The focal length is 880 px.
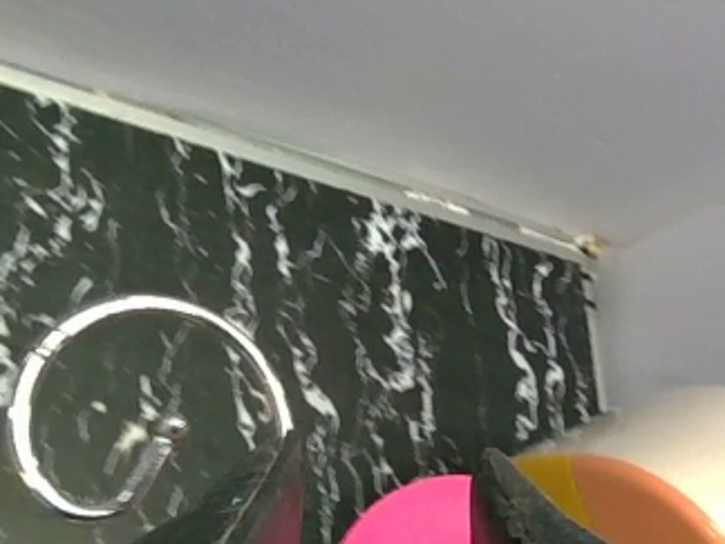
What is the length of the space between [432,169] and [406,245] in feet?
0.241

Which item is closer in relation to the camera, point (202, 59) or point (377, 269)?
point (202, 59)

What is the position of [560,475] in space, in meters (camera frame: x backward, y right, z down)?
(-0.481, 0.111, 0.114)

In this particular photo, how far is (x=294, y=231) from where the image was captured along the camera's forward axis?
646 millimetres

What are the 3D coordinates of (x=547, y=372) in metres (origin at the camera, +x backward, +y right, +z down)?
(-0.767, 0.164, 0.089)

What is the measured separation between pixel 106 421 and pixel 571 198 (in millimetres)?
476

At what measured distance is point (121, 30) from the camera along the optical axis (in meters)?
0.560

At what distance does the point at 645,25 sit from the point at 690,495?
32.3 cm

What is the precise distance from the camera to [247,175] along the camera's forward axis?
2.090 feet

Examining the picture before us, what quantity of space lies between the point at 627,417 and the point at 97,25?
1.335 ft

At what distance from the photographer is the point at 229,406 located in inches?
22.08

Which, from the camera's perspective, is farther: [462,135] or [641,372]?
[641,372]

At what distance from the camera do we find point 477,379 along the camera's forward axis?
70.8 cm

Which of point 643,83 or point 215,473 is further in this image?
point 643,83

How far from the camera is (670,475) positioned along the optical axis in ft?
1.471

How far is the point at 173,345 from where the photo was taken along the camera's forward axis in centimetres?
55.2

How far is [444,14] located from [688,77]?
200 mm

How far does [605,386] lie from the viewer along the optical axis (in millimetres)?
819

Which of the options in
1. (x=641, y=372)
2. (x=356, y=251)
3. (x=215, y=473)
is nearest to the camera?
(x=215, y=473)

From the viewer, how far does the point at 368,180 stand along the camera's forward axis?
712 millimetres

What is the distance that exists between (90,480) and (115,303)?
0.358 ft

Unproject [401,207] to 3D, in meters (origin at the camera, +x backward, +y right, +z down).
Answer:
(-0.726, 0.033, -0.052)

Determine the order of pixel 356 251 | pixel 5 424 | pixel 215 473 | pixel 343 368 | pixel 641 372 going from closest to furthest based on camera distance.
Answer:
pixel 5 424 < pixel 215 473 < pixel 343 368 < pixel 356 251 < pixel 641 372
